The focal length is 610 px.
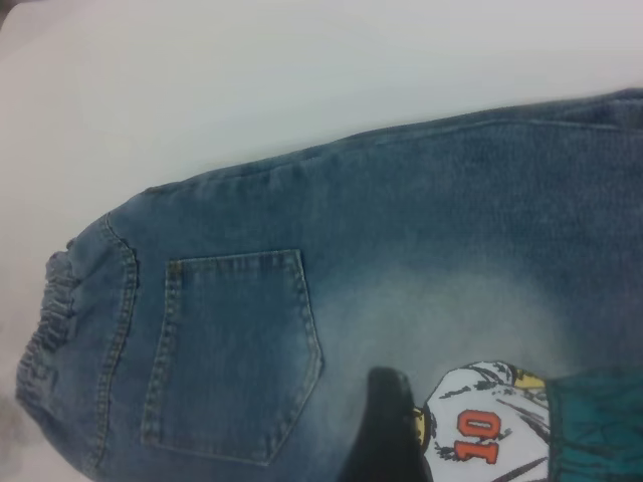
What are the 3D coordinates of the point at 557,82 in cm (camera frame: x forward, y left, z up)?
(31.9, -12.4, 8.4)

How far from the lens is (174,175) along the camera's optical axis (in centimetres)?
45.8

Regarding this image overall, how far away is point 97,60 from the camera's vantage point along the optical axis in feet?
1.78

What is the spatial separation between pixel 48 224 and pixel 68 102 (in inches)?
4.43

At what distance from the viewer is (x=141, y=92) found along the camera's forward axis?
0.50 metres

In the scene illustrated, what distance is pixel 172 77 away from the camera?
18.92 inches

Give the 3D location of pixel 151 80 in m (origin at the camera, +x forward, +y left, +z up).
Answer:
(0.494, 0.133, 0.133)

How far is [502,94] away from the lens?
33.6 cm

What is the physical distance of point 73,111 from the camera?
0.55 metres

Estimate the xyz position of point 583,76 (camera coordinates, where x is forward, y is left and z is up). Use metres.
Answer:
(0.312, -0.135, 0.086)

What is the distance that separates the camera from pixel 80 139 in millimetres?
534

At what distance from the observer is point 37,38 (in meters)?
0.62

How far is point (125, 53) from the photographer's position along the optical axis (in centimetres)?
52.1
